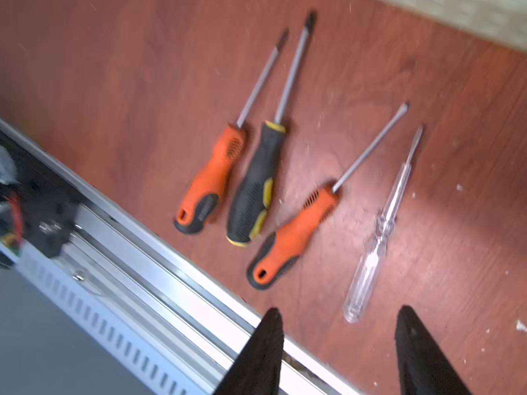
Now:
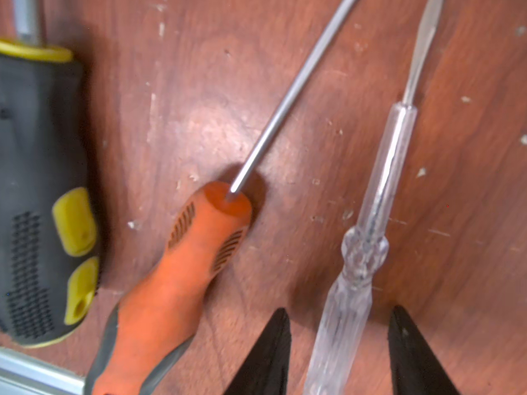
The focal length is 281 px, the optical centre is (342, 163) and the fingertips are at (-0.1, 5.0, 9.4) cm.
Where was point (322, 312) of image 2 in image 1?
[362, 251]
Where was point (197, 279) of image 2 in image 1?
[313, 223]
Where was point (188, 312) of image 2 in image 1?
[304, 239]
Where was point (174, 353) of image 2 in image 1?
[294, 258]
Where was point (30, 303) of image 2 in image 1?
[245, 220]
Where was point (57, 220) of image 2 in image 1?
[264, 189]
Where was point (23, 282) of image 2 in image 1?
[246, 210]
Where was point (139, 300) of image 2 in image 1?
[288, 228]
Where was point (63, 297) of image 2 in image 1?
[254, 223]
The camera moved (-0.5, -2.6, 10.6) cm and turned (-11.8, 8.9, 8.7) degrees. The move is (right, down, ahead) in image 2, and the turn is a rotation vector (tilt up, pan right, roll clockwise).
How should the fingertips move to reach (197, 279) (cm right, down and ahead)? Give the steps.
Same point in image 1: (313, 223)
Lens distortion: small
Without the rotation = (313, 223) rotated by (11.8, -8.9, -8.7) degrees = (274, 172)
Shift in y = 172 − 279 = -107 px
Pixels from centre = 172 − 163 = 9 px
Depth = (focal length × move down − pixels from centre × move ahead) / shift = (281 × (-2.6) − 9 × 10.6) / (-107) = (-730.6 − 95.4) / (-107) = -826 / (-107) = 7.7 cm
Right of the camera ≈ -4.0 cm
Down from the camera ≈ 3.0 cm
From the fingertips = (right, down, depth) − fingertips = (-4.0, 3.0, 7.7) − (-0.1, 5.0, 9.4) = (-3.9, -2.0, -1.7) cm
Is that point where the fingertips would close? no
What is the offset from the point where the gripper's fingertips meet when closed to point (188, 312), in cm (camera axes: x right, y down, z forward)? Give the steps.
Same point in image 1: (304, 239)
Lens distortion: small
Without the rotation = (304, 239) rotated by (11.8, -8.9, -8.7) degrees = (268, 189)
Shift in y = 189 − 312 = -123 px
Pixels from centre = 189 − 163 = 26 px
Depth = (focal length × move down − pixels from centre × move ahead) / shift = (281 × (-2.6) − 26 × 10.6) / (-123) = (-730.6 − 275.6) / (-123) = -1006.2 / (-123) = 8.2 cm
Right of the camera ≈ -4.5 cm
Down from the camera ≈ 4.1 cm
From the fingertips = (right, down, depth) − fingertips = (-4.5, 4.1, 8.2) − (-0.1, 5.0, 9.4) = (-4.4, -0.9, -1.2) cm
Is that point where the fingertips would close? maybe
